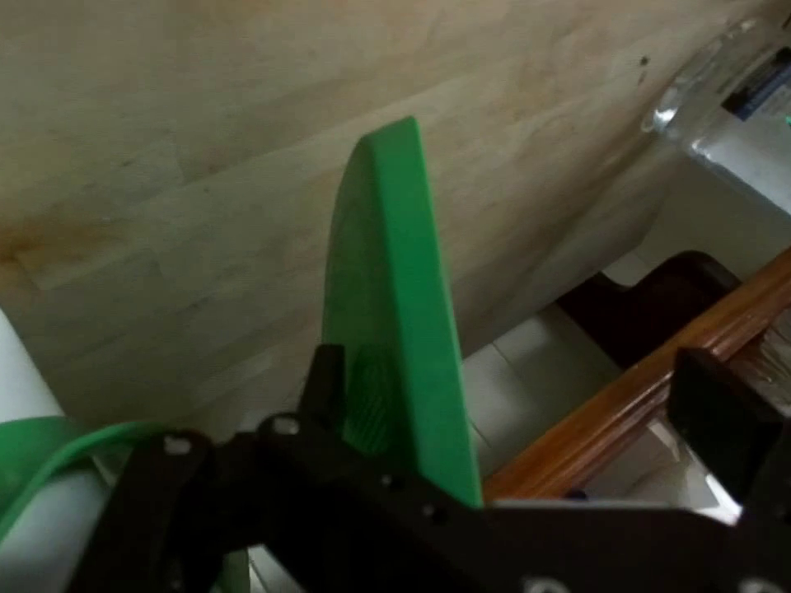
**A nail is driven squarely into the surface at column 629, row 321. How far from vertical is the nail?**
about 89°

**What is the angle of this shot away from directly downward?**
about 65°

